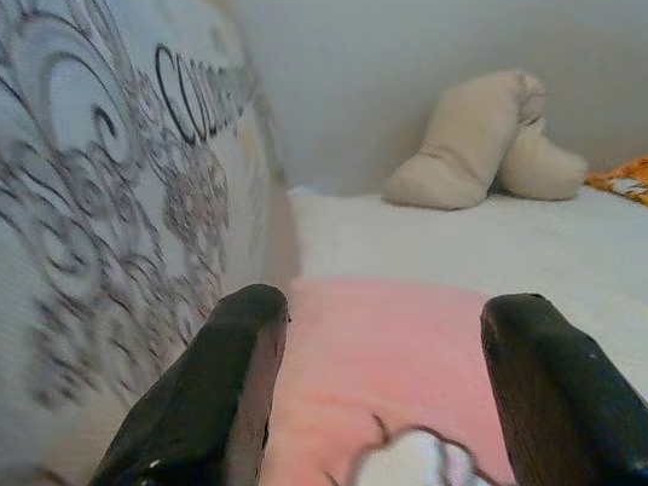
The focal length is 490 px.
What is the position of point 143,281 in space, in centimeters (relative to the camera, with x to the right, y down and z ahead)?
(-6.7, 1.4, 18.7)

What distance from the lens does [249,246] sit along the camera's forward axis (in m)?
0.501

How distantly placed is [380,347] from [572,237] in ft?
2.526

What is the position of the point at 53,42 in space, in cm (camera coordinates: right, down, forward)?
(-8.6, -6.4, 16.3)

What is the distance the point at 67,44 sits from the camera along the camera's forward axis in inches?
6.82

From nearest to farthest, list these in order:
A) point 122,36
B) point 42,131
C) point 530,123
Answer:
1. point 42,131
2. point 122,36
3. point 530,123

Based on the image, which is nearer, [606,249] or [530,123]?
[606,249]

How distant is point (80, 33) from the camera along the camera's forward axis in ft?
0.613

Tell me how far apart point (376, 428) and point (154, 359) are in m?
0.107

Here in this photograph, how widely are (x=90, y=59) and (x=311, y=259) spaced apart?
2.092ft

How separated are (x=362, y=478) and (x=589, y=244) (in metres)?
0.839

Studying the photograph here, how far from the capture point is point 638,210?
1.106 meters

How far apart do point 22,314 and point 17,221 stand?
0.023 metres

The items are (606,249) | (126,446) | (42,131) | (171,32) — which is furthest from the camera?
(606,249)

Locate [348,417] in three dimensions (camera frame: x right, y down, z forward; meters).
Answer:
(0.012, 0.084, 0.235)

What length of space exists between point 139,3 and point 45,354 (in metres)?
0.240

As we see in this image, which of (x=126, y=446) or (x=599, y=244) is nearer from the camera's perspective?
(x=126, y=446)

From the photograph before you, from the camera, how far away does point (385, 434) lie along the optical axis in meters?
0.224

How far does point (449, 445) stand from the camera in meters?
0.219

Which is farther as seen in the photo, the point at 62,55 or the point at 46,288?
the point at 62,55

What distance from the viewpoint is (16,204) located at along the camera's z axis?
122 millimetres

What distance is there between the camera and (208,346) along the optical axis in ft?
0.244

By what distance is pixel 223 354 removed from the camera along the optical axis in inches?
2.82
